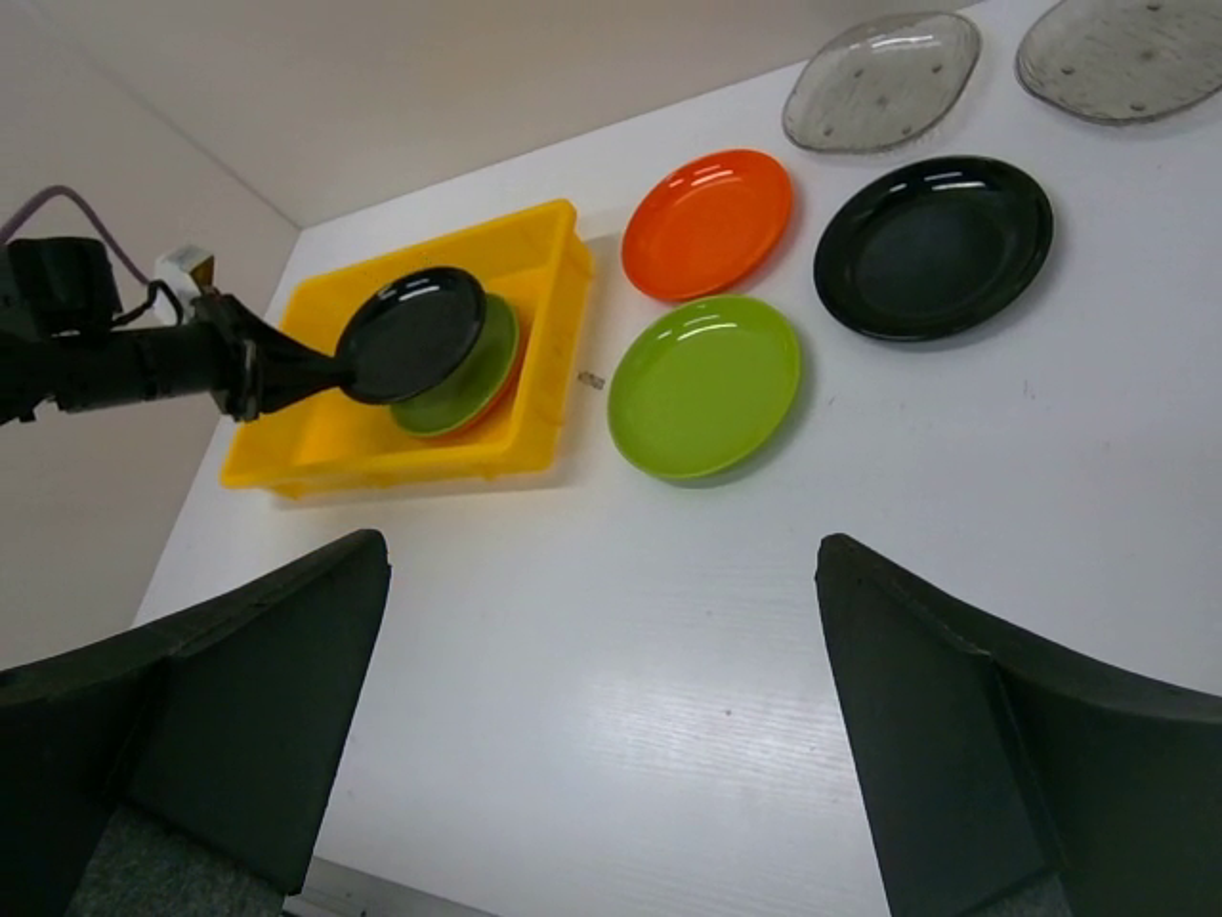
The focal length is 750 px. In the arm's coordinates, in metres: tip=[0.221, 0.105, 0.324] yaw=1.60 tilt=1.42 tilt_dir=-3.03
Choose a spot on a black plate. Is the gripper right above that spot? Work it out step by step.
Black plate: at (940, 243)
Where the gripper would land: (926, 757)
Offset right in the image ≈ 0.071 m
Offset up in the image ≈ 0.319 m
Image right, in the arm's axes = (cos(yaw), sin(yaw)) = (cos(1.60), sin(1.60)) = (-0.029, 1.000)
Image up, in the arm's axes = (-sin(yaw), cos(yaw)) = (-1.000, -0.029)
Move = offset right · image right + offset up · image up = 0.071 · (-0.029, 1.000) + 0.319 · (-1.000, -0.029) = (-0.321, 0.062) m
Target = tip + move = (0.221, 0.105) + (-0.321, 0.062) = (-0.100, 0.167) m
Length of the move = √((-0.321)² + 0.062²) = 0.327 m
Lined up (within 0.02 m)? 0.327 ≥ 0.02, so no
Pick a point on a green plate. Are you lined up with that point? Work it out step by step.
Green plate: at (707, 383)
Where the gripper would land: (926, 757)
Offset right in the image ≈ -0.104 m
Offset up in the image ≈ 0.264 m
Image right, in the arm's axes = (cos(yaw), sin(yaw)) = (cos(1.60), sin(1.60)) = (-0.029, 1.000)
Image up, in the arm's axes = (-sin(yaw), cos(yaw)) = (-1.000, -0.029)
Move = offset right · image right + offset up · image up = -0.104 · (-0.029, 1.000) + 0.264 · (-1.000, -0.029) = (-0.261, -0.112) m
Target = tip + move = (0.221, 0.105) + (-0.261, -0.112) = (-0.040, -0.007) m
Length of the move = √((-0.261)² + (-0.112)²) = 0.284 m
Lined up (within 0.02 m)? 0.284 ≥ 0.02, so no
